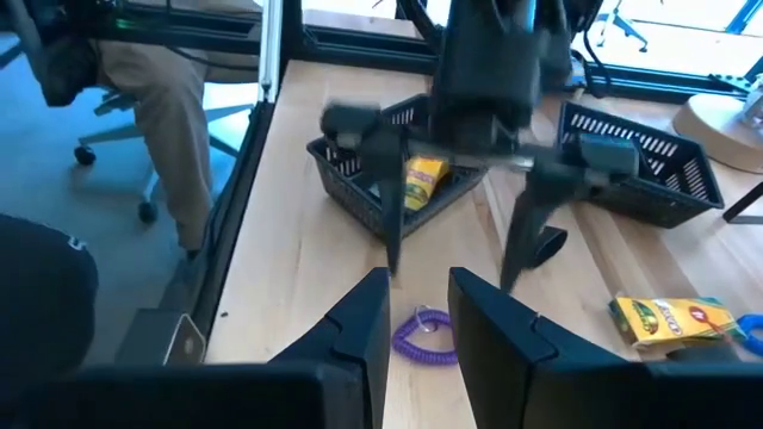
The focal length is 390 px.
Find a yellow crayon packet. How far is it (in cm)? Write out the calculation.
Pixel: (656, 321)
Edge pixels: (615, 322), (735, 323)
Apparent span = sqrt((735 - 615)^2 + (323 - 322)^2) = 120 px
True span ≈ 9.6 cm
Depth = focal length * true span / apparent span = 390 * 9.6 / 120 = 31.2 cm
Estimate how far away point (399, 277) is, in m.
0.312
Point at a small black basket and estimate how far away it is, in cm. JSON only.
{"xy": [348, 184], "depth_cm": 29.9}
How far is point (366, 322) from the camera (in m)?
0.071
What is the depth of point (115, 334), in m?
1.046
